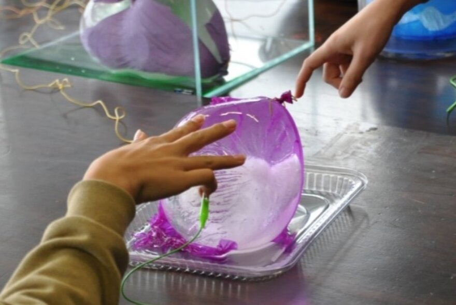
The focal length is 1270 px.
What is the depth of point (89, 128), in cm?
179.1
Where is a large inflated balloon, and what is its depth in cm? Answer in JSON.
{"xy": [242, 186], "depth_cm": 134.6}
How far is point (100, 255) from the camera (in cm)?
110.9
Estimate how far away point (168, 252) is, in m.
1.388
